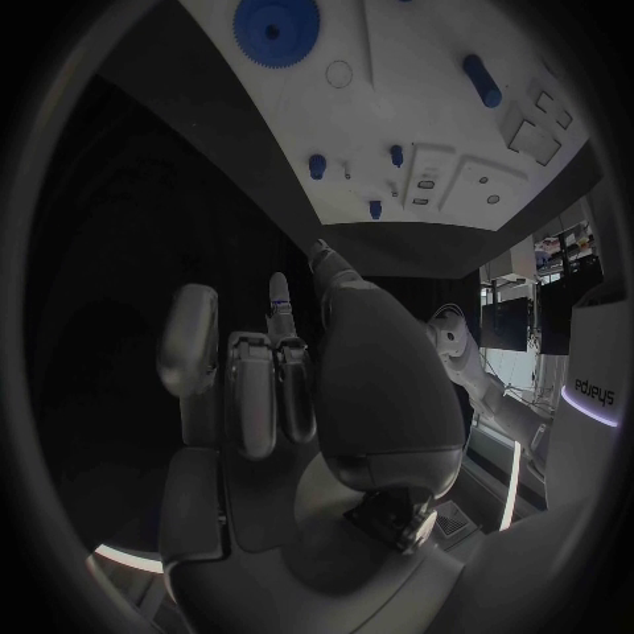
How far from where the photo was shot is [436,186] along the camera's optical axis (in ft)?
0.63

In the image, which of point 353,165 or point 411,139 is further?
point 353,165

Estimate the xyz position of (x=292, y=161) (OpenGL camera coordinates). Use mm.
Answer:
(-27, 166, -203)

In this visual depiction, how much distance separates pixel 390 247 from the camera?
43.1cm

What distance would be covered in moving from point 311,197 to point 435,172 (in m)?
0.19

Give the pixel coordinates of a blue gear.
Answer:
[275,24]

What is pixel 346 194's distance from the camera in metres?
0.26

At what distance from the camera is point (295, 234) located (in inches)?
16.39

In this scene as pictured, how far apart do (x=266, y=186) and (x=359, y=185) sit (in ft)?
0.49

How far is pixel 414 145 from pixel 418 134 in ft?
0.05

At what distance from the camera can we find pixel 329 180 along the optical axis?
23.3cm

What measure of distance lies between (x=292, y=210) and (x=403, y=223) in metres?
0.23

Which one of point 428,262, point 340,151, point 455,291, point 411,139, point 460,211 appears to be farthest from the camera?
point 455,291

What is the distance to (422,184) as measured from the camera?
0.20m

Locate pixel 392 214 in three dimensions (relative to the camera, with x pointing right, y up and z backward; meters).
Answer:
(0.150, 0.152, -0.292)

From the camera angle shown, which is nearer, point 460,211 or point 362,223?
point 460,211

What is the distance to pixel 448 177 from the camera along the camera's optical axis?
174 millimetres

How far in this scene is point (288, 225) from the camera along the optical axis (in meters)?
0.37
